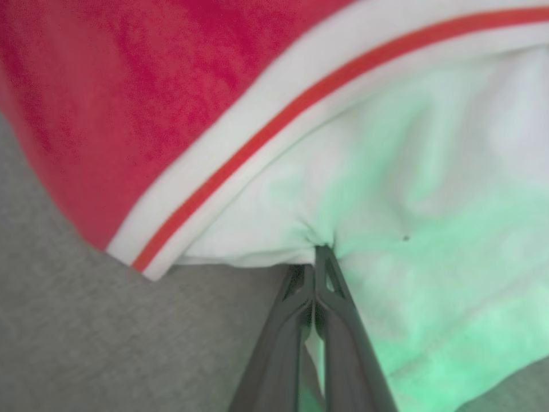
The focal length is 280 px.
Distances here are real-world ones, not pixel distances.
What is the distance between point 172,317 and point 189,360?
1.5 cm

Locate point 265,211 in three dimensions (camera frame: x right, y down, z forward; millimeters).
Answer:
(-3, 2, 90)

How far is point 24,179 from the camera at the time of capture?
0.301 feet

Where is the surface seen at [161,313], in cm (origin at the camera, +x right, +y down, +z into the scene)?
(-3.6, 3.5, 9.5)

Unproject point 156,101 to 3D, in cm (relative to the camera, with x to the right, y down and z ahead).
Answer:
(-3.5, -3.1, 8.8)

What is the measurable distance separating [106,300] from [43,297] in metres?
0.02

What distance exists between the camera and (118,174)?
8.9 cm

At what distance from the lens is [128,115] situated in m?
0.09

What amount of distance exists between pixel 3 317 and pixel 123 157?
6.5 centimetres

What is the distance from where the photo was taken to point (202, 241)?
91 millimetres

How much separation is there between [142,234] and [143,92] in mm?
42

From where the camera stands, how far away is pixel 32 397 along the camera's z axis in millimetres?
98

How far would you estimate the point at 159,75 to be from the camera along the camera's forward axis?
87mm

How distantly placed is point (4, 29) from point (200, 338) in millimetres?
110

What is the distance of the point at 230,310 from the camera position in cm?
9.5

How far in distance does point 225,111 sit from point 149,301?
0.211ft

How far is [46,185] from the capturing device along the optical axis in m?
0.09

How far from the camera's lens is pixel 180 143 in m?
0.09
